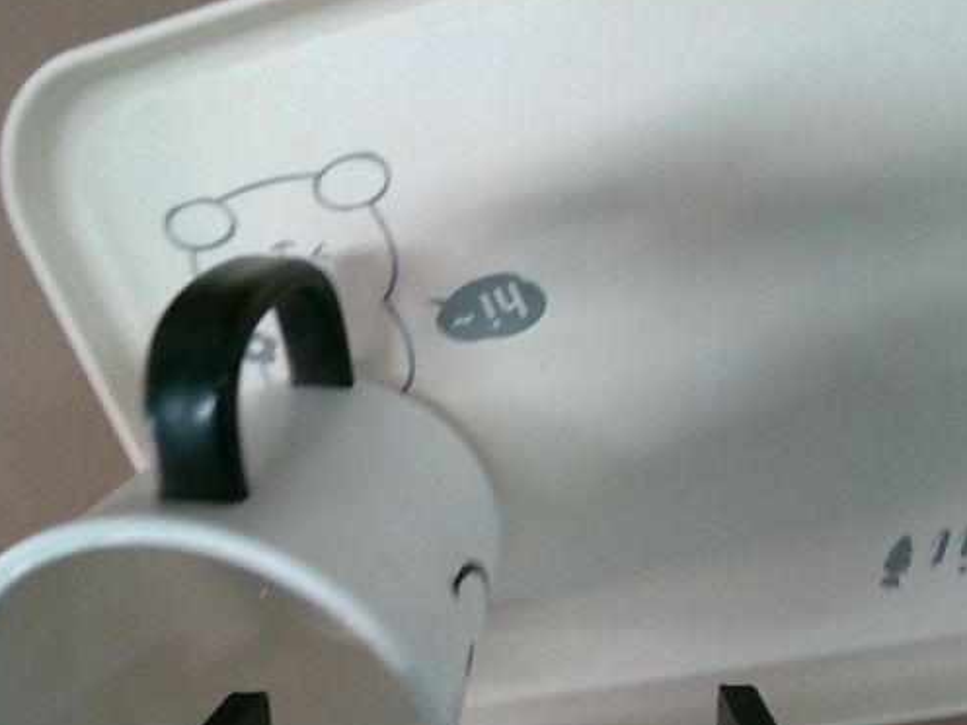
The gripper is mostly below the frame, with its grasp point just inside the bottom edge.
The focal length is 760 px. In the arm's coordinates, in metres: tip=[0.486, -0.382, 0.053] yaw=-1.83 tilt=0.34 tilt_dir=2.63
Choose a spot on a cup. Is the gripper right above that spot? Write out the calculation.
Cup: pixel (268, 607)
Where the gripper would land: (526, 557)
Error right in the picture: about -0.074 m
Error up in the picture: about -0.012 m
Picture right, in the arm's axes = (cos(yaw), sin(yaw)) = (cos(-1.83), sin(-1.83)) = (-0.256, -0.967)
Picture up, in the arm's axes = (-sin(yaw), cos(yaw)) = (0.967, -0.256)
Move = error right * picture right + error up * picture up = -0.074 * (-0.256, -0.967) + (-0.012) * (0.967, -0.256) = (0.007, 0.075) m
New position = tip + move = (0.486, -0.382) + (0.007, 0.075) = (0.493, -0.307) m
Length of the move = sqrt(0.007^2 + 0.075^2) = 0.075 m
Lined up (within 0.02 m)? 0.075 >= 0.02, so no
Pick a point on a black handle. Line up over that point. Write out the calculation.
Black handle: pixel (229, 377)
Where the gripper would land: (526, 557)
Error right in the picture: about -0.040 m
Error up in the picture: about 0.080 m
Picture right, in the arm's axes = (cos(yaw), sin(yaw)) = (cos(-1.83), sin(-1.83)) = (-0.256, -0.967)
Picture up, in the arm's axes = (-sin(yaw), cos(yaw)) = (0.967, -0.256)
Move = error right * picture right + error up * picture up = -0.040 * (-0.256, -0.967) + 0.080 * (0.967, -0.256) = (0.088, 0.018) m
New position = tip + move = (0.486, -0.382) + (0.088, 0.018) = (0.574, -0.364) m
Length of the move = sqrt(0.088^2 + 0.018^2) = 0.090 m
Lined up already (within 0.02 m)? 0.090 >= 0.02, so no
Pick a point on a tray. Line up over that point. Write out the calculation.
Tray: pixel (794, 236)
Where the gripper would land: (526, 557)
Error right in the picture: about 0.065 m
Error up in the picture: about 0.090 m
Picture right, in the arm's axes = (cos(yaw), sin(yaw)) = (cos(-1.83), sin(-1.83)) = (-0.256, -0.967)
Picture up, in the arm's axes = (-sin(yaw), cos(yaw)) = (0.967, -0.256)
Move = error right * picture right + error up * picture up = 0.065 * (-0.256, -0.967) + 0.090 * (0.967, -0.256) = (0.070, -0.086) m
New position = tip + move = (0.486, -0.382) + (0.070, -0.086) = (0.556, -0.468) m
Length of the move = sqrt(0.070^2 + (-0.086)^2) = 0.111 m
Lined up already (within 0.02 m)? 0.111 >= 0.02, so no
